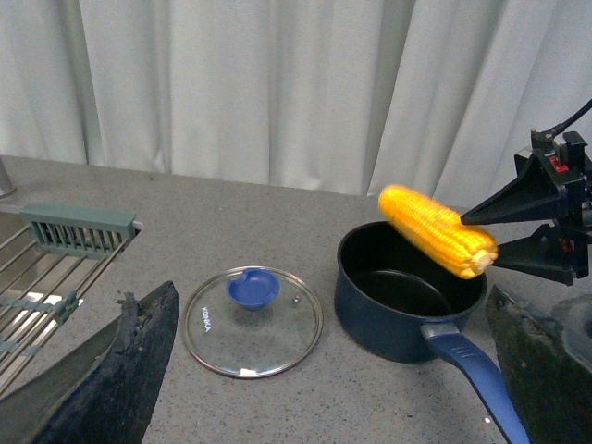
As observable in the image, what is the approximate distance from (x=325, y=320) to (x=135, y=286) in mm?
255

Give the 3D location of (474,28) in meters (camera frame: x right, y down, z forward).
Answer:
(0.276, -0.307, 0.562)

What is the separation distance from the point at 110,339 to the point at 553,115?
2.417 ft

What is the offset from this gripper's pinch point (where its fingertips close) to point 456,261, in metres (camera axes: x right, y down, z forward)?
(0.130, 0.011, 0.218)

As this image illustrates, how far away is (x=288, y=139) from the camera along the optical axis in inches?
27.38

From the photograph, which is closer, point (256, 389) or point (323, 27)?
point (256, 389)

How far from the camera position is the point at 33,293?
552mm

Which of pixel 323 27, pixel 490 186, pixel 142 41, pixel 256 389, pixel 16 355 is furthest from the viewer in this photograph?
pixel 490 186

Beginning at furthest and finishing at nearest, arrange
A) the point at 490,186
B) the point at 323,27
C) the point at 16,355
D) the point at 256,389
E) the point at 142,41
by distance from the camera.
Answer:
the point at 490,186, the point at 142,41, the point at 323,27, the point at 16,355, the point at 256,389

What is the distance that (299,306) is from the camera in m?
0.472

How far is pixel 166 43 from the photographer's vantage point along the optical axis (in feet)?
2.051

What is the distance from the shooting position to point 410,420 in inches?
14.08

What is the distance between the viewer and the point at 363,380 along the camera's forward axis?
15.40 inches

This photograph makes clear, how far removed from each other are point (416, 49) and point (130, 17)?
0.464m

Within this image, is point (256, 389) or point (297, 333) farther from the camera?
point (297, 333)

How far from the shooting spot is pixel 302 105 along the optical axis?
0.653m

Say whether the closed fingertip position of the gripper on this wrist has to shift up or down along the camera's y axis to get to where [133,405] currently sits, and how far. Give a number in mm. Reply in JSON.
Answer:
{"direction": "down", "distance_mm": 19}

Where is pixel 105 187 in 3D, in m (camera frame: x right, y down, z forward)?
(-0.364, -0.078, 0.705)

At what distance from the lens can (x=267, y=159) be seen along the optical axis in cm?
71.4

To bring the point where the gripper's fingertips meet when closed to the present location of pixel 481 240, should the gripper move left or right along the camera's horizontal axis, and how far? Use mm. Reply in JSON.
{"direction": "right", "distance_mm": 148}

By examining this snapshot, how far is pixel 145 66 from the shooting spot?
0.648 meters

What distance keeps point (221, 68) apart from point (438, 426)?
0.598 m

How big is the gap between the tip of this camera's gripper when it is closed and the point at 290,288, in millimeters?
402

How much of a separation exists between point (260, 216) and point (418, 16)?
39.4 centimetres

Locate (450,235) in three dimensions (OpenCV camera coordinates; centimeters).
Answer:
(13.9, 0.7, 33.1)

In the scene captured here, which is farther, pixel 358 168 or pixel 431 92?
pixel 358 168

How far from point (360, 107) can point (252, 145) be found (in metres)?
0.211
